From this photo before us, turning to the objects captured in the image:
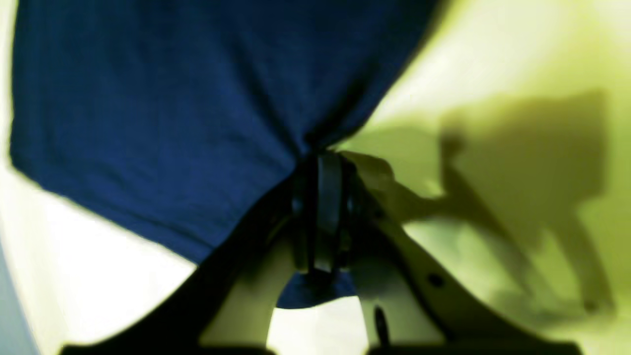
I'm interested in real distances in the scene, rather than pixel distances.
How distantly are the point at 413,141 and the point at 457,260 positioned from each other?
0.052 metres

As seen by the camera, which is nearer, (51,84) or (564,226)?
(564,226)

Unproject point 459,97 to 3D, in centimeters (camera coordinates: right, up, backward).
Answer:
(4.8, 2.8, -9.2)

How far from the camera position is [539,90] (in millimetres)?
82

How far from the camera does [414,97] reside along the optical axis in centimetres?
9.8

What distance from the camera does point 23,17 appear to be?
6.57 inches

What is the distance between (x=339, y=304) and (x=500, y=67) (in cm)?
12.6

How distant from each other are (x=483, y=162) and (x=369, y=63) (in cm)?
5.4

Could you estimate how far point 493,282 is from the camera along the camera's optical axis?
0.345ft

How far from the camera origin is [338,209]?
9.2cm

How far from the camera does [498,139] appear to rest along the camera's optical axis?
0.091 m

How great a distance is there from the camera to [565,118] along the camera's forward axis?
0.081m

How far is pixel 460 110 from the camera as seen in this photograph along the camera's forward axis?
0.305ft

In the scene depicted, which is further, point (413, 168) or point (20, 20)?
point (20, 20)

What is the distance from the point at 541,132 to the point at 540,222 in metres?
0.031

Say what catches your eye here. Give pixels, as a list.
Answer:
- T-shirt [172, 98]

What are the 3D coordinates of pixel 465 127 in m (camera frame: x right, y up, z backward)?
(0.051, 0.018, -0.094)
